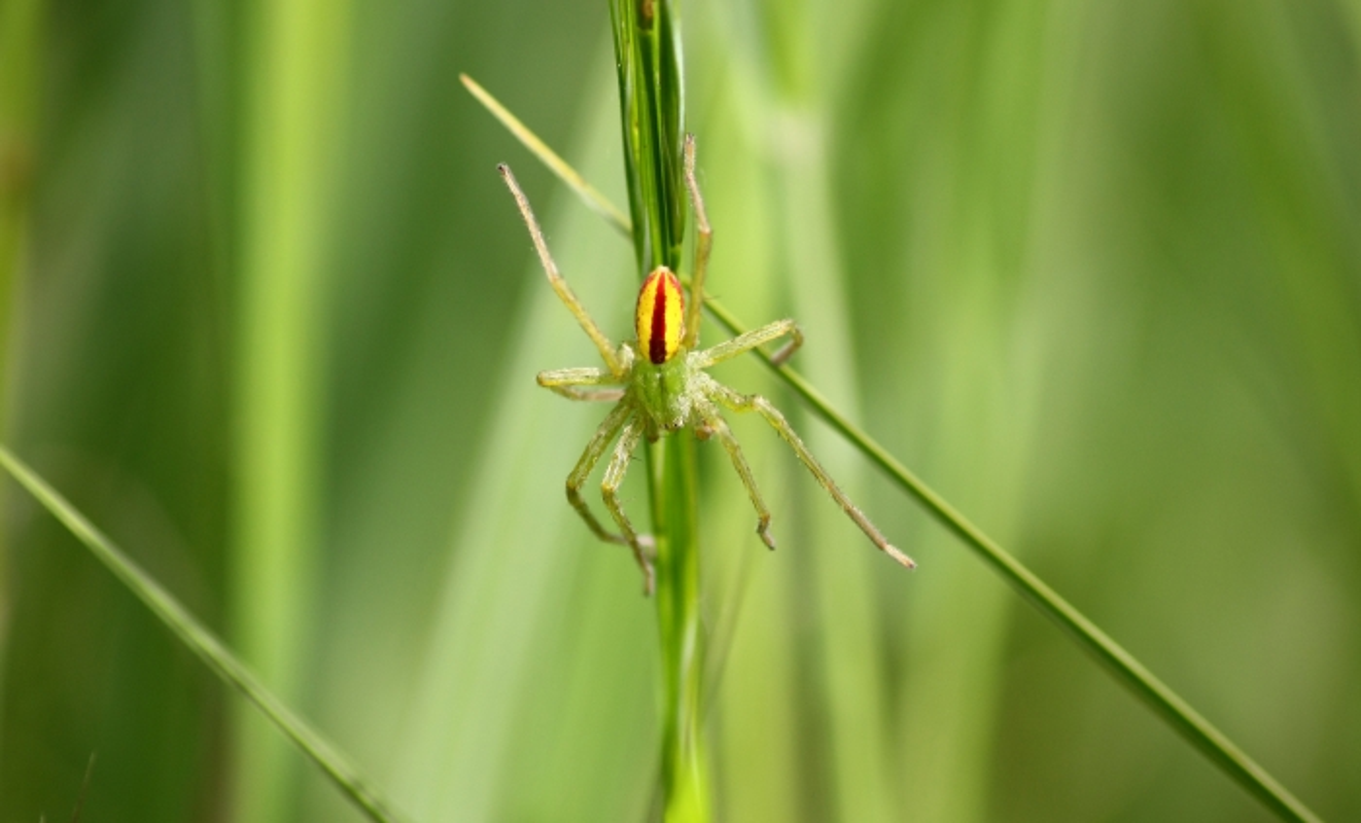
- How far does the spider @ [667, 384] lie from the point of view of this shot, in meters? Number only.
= 0.062
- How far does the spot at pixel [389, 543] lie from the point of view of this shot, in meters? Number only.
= 0.082
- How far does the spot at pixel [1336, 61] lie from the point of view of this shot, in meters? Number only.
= 0.072
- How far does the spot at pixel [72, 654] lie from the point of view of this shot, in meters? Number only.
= 0.075
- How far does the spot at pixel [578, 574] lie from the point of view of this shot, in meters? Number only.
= 0.062
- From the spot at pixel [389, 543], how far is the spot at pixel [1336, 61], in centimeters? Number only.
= 6.6
